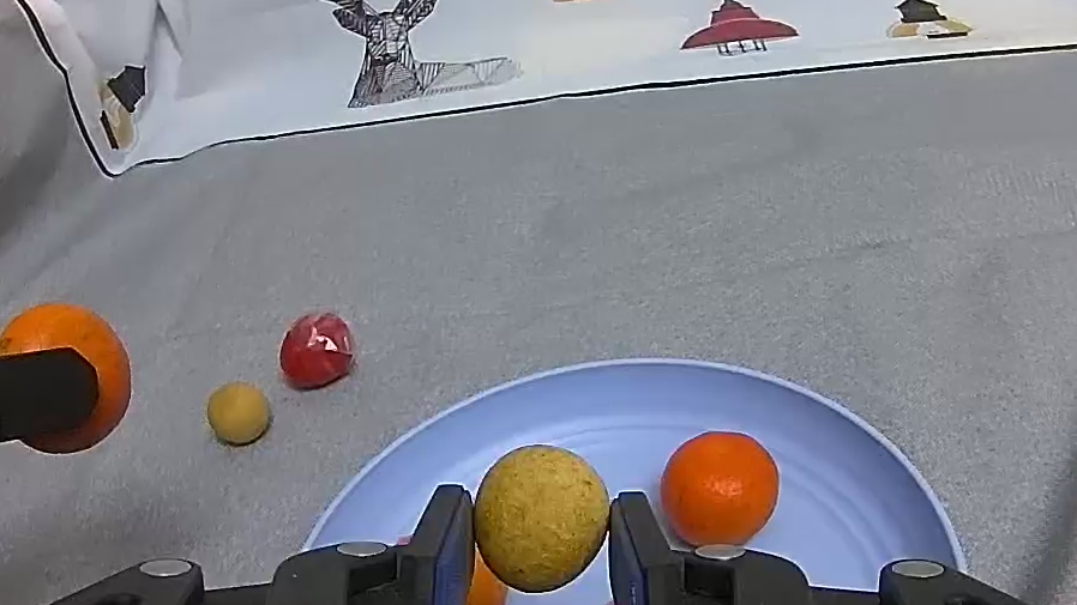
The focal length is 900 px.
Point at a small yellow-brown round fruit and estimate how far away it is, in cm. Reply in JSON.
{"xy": [541, 506], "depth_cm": 13.8}
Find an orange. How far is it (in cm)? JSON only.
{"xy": [721, 479], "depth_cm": 26.5}
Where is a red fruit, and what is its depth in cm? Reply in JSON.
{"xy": [314, 355], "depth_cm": 37.0}
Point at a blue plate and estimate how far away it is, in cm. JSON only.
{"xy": [854, 506], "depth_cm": 26.8}
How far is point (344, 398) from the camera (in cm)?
36.9
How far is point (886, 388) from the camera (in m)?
0.320
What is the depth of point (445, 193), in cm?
49.5
